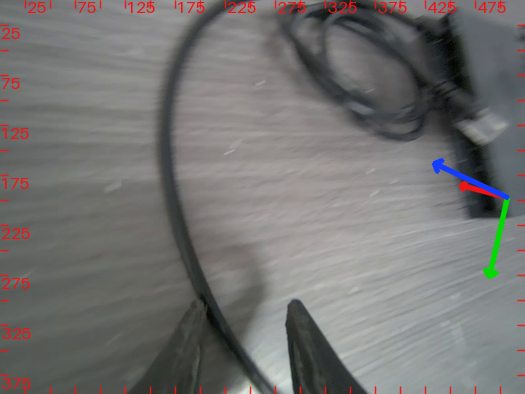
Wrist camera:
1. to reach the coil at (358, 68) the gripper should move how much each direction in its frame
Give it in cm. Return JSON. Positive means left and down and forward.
{"left_cm": -8.6, "down_cm": -8.9, "forward_cm": 11.9}
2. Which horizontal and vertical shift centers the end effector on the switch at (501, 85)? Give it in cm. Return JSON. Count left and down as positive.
{"left_cm": -21.7, "down_cm": -7.7}
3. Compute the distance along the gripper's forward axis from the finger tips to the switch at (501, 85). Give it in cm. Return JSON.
{"estimate_cm": 13.4}
